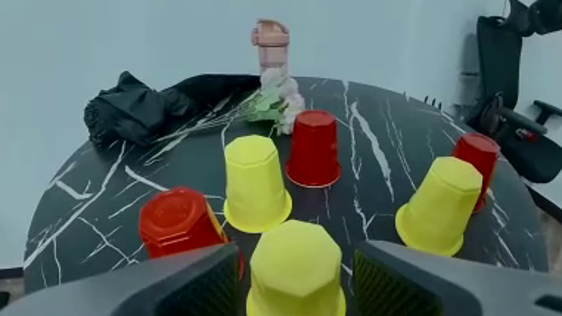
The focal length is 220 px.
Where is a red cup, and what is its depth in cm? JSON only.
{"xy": [313, 164], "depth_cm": 25.8}
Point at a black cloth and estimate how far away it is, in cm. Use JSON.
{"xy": [133, 112], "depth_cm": 32.3}
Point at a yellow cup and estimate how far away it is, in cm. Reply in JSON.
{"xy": [297, 299], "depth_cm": 10.0}
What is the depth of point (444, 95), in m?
1.105
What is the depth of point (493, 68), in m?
0.891
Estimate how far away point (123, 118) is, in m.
0.319
